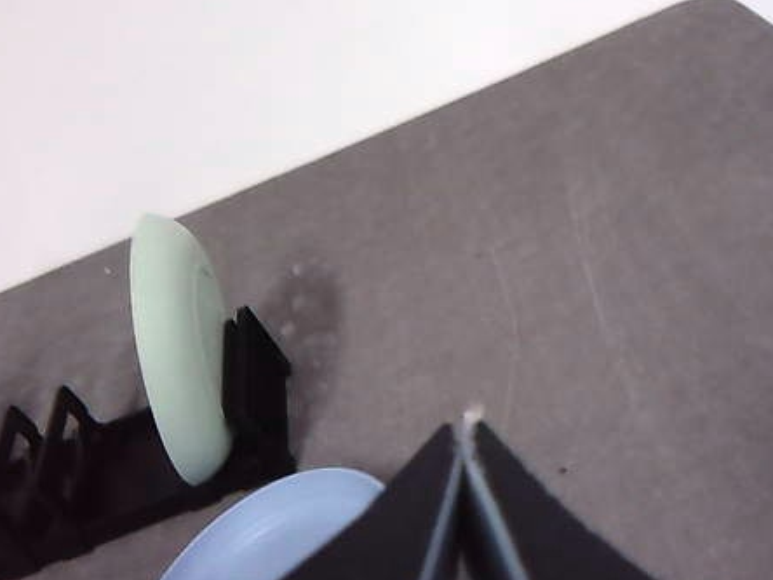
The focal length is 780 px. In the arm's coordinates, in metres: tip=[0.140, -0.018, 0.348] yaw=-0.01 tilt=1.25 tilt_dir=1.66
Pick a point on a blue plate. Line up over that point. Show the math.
Blue plate: pixel (272, 533)
Going straight down, the gripper lands: below the image
Offset right in the image ≈ -0.226 m
Offset up in the image ≈ 0.217 m
Image right, in the arm's axes = (cos(yaw), sin(yaw)) = (cos(-0.01), sin(-0.01)) = (1.000, -0.010)
Image up, in the arm's axes = (-sin(yaw), cos(yaw)) = (0.010, 1.000)
Move = offset right × image right + offset up × image up = -0.226 × (1.000, -0.010) + 0.217 × (0.010, 1.000) = (-0.224, 0.219) m
Goal = tip + move = (0.140, -0.018) + (-0.224, 0.219) = (-0.084, 0.201) m
Distance to move = √((-0.224)² + 0.219²) = 0.313 m
Lined up before the move (within 0.02 m)? 0.313 ≥ 0.02, so no
